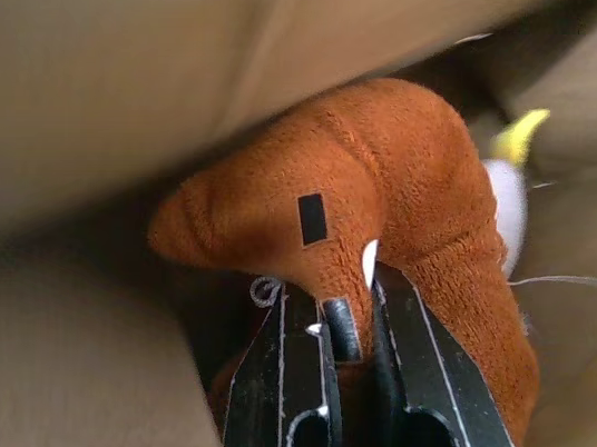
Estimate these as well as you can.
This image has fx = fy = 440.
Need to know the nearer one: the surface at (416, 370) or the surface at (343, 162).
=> The surface at (416, 370)
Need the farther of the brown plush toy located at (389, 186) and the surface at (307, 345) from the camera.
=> The brown plush toy located at (389, 186)
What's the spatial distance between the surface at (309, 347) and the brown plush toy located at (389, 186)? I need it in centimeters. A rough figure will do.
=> Approximately 4cm
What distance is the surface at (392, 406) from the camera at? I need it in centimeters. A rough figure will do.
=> Approximately 6cm
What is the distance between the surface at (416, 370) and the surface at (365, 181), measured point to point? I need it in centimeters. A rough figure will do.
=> Approximately 4cm
